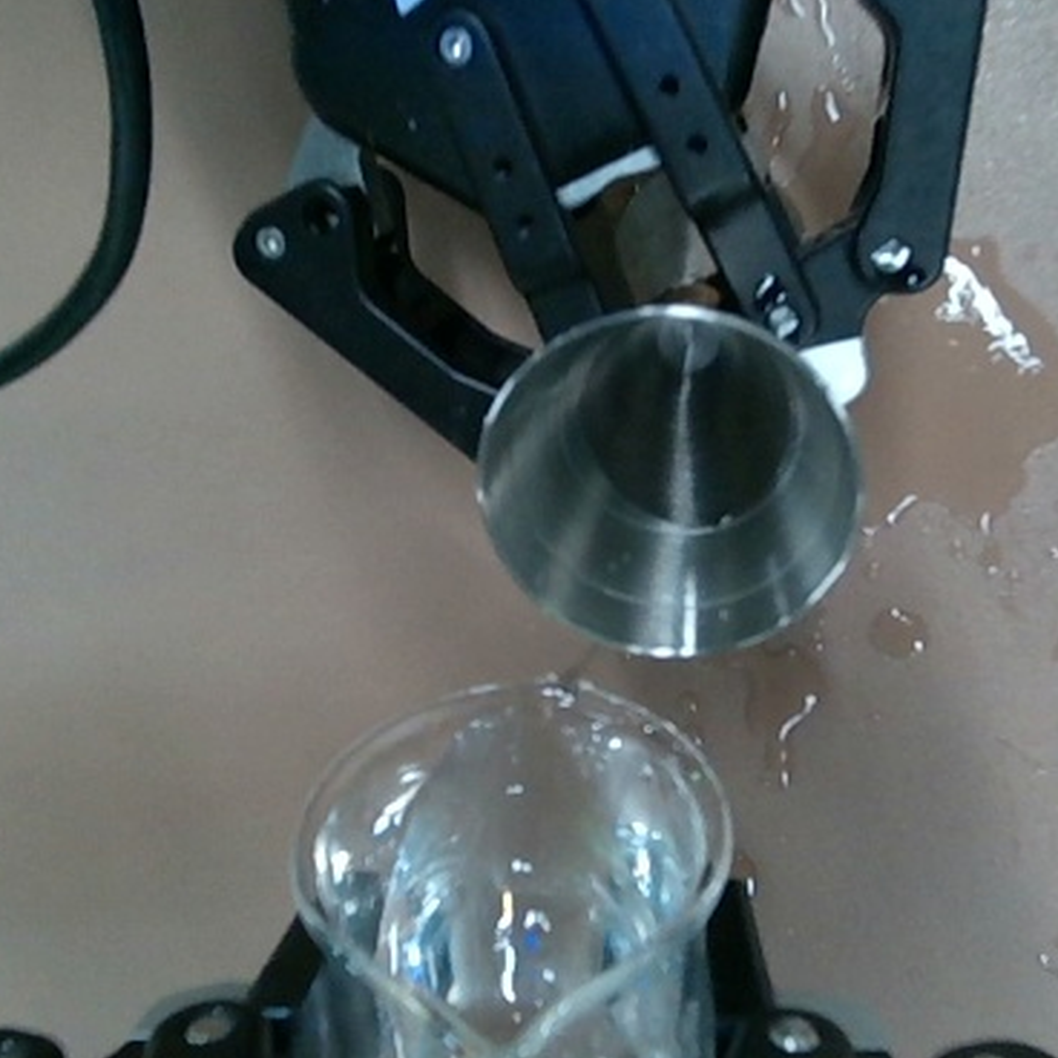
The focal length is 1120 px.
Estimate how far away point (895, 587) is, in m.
0.254
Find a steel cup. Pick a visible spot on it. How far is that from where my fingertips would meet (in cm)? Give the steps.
Where the fingertips would meet: at (537, 938), depth ≈ 16.4 cm
Steel cup: at (671, 481), depth ≈ 15.6 cm
Forward = object depth − fingertip depth = 15.6 − 16.4 = -0.8 cm
Right of the fingertips ≈ 1.9 cm
Down from the fingertips ≈ -6.7 cm
Distance = √(forward² + right² + down²) = √((-0.8)² + 1.9² + (-6.7)²) = 7.0 cm
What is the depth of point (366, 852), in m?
0.174
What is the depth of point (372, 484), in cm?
27.6
